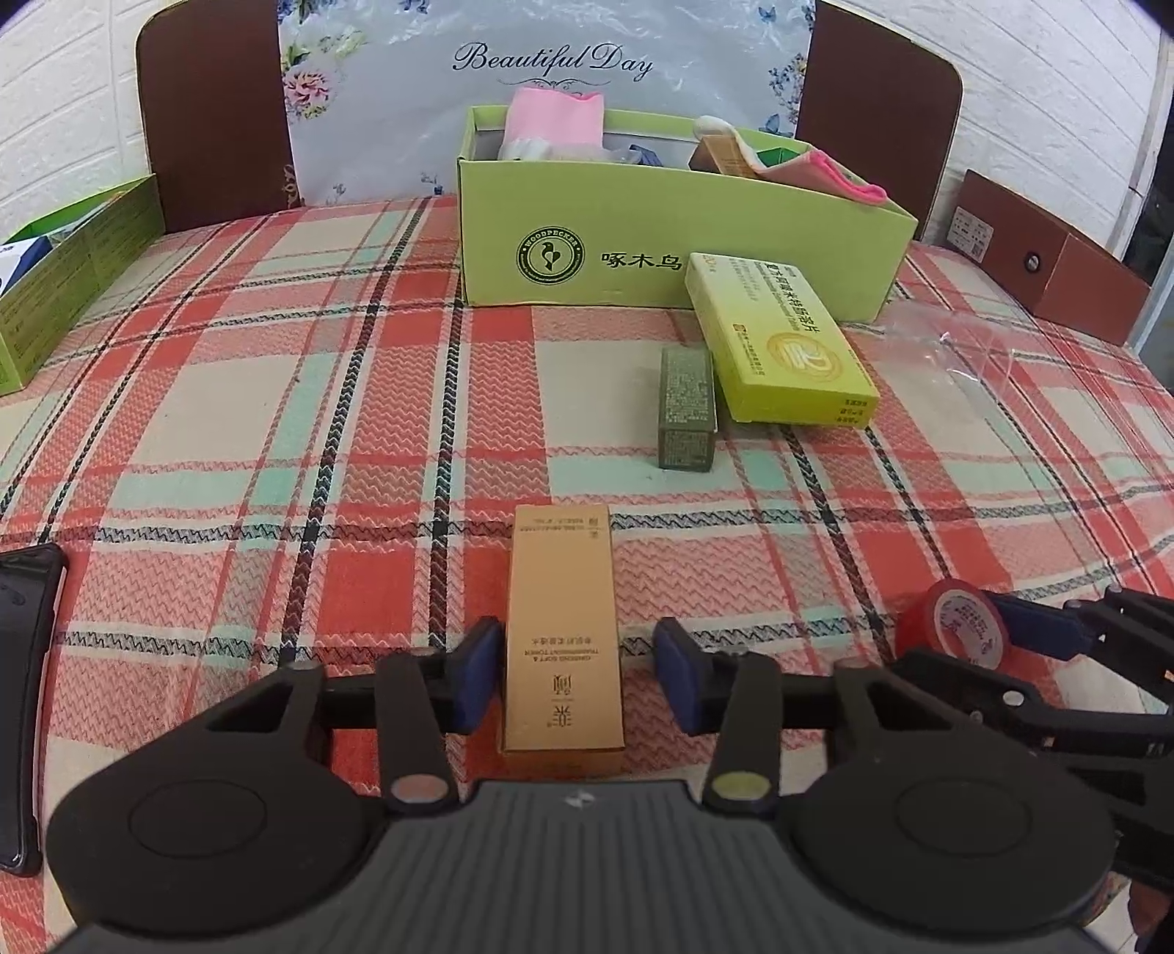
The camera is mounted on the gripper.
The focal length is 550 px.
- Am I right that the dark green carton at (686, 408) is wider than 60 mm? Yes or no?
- No.
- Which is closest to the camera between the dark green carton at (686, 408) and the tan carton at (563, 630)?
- The tan carton.
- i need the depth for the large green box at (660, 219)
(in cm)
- 27 cm.
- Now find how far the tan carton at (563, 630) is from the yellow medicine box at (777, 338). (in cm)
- 17 cm.
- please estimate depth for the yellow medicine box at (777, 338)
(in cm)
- 23 cm.
